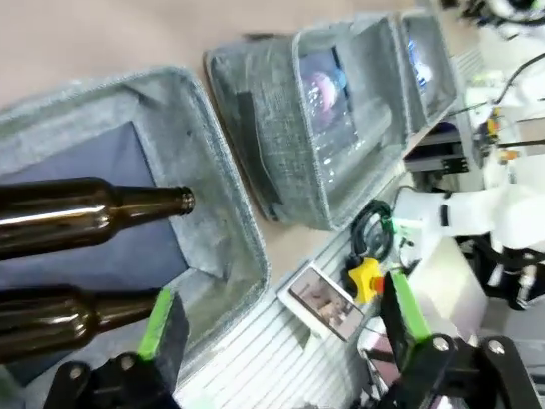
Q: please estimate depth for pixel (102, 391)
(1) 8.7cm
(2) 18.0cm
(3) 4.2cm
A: 1
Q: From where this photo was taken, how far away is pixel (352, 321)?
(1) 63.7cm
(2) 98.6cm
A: 1
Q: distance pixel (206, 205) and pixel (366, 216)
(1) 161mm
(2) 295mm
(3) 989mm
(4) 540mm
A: 4
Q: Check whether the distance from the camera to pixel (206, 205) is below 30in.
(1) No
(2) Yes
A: 2
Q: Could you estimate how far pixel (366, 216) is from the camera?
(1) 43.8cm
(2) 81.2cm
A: 2
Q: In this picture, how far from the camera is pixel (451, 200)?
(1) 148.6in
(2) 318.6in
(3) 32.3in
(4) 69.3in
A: 3
